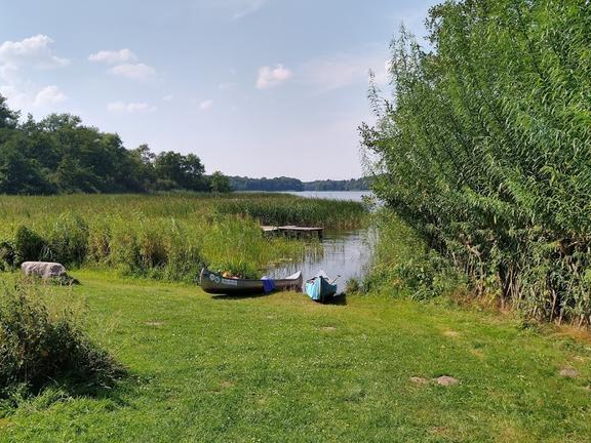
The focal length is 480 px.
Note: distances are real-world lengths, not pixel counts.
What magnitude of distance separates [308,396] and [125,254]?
31.9 ft

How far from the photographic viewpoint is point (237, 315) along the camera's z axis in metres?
8.46

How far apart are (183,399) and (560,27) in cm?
541

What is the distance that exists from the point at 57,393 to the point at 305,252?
1469 centimetres

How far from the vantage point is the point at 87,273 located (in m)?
13.0

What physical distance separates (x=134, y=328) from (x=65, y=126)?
77111mm

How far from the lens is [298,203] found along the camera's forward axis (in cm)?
2982

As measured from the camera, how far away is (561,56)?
5.26 m

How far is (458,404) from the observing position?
15.8ft

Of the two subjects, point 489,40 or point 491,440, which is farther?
point 489,40

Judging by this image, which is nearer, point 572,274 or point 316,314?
point 572,274

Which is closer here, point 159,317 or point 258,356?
point 258,356

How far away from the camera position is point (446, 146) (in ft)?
30.0

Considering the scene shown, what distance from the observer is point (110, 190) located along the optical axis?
6475 cm

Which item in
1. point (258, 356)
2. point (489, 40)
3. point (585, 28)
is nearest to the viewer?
point (585, 28)

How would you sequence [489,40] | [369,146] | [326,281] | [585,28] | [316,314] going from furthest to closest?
[369,146]
[326,281]
[316,314]
[489,40]
[585,28]

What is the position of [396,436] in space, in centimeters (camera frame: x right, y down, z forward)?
(83, 178, 404)

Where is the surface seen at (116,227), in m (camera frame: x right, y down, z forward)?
(-5.27, 0.17, 14.08)

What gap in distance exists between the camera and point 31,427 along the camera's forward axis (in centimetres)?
376

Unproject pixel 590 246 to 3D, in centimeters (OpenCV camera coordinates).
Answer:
(403, 34, 679)

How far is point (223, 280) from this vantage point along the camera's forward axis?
1072 centimetres

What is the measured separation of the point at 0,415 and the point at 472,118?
7650 mm

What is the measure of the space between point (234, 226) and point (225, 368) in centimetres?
1236
